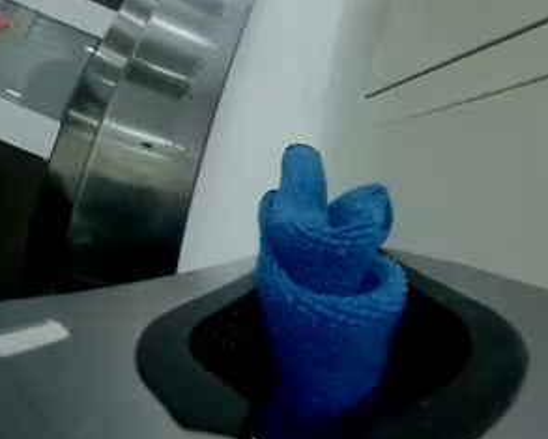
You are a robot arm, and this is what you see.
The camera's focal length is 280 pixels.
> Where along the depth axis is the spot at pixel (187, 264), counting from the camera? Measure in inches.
Approximately 9.1 in
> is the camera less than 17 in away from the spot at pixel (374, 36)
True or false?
True
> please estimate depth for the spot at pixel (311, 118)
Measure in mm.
Approximately 268 mm
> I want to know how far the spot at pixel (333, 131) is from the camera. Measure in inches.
Approximately 9.6 in
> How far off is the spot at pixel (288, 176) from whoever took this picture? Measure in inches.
Approximately 3.9 in
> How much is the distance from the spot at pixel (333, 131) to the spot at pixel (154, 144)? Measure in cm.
Approximately 15.0 cm
